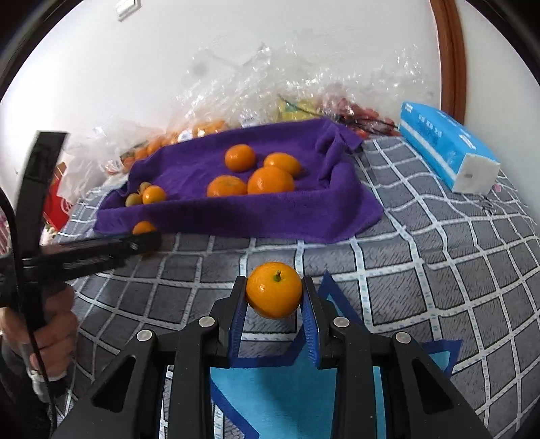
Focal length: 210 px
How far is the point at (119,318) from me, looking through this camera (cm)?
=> 13.6 cm
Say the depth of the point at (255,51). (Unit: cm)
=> 33.9 cm
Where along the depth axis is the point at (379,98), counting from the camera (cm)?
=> 30.2 cm
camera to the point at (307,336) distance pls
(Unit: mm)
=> 83 mm
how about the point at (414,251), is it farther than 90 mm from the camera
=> Yes
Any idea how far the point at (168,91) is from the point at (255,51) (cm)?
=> 25.0 cm
